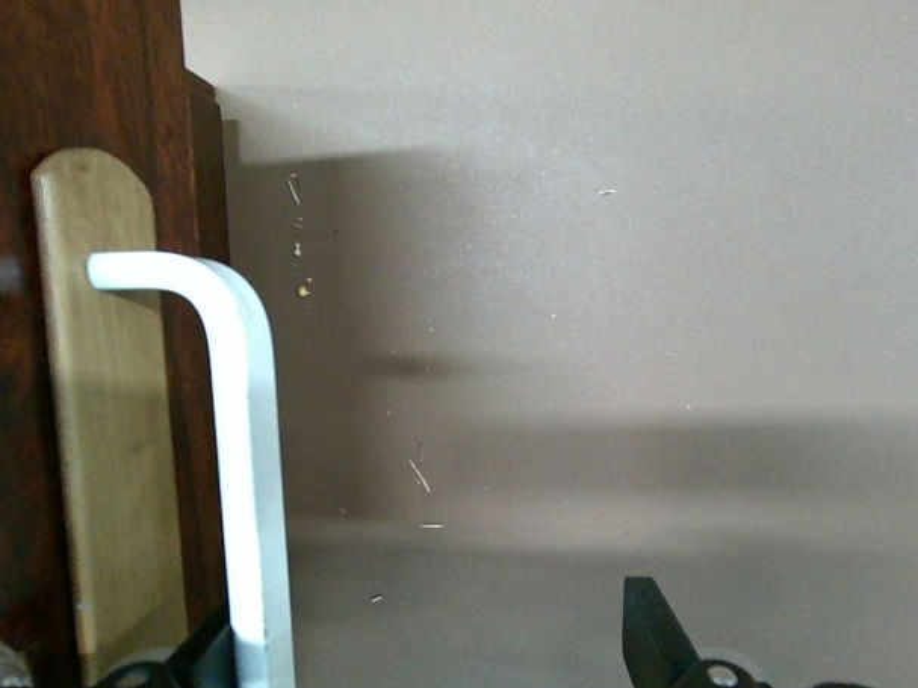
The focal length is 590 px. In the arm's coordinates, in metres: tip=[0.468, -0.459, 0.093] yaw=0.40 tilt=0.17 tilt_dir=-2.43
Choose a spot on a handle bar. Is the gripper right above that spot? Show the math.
Handle bar: pixel (250, 484)
Going straight down, the gripper lands at: (502, 477)
Offset right in the picture ≈ -0.027 m
Offset up in the picture ≈ 0.047 m
Picture right, in the arm's axes = (cos(yaw), sin(yaw)) = (cos(0.40), sin(0.40)) = (0.921, 0.389)
Picture up, in the arm's axes = (-sin(yaw), cos(yaw)) = (-0.389, 0.921)
Move = offset right · picture right + offset up · picture up = -0.027 · (0.921, 0.389) + 0.047 · (-0.389, 0.921) = (-0.043, 0.033) m
Target = tip + move = (0.468, -0.459) + (-0.043, 0.033) = (0.425, -0.426) m
Length of the move = √((-0.043)² + 0.033²) = 0.054 m
Lined up (within 0.02 m)? 0.054 ≥ 0.02, so no
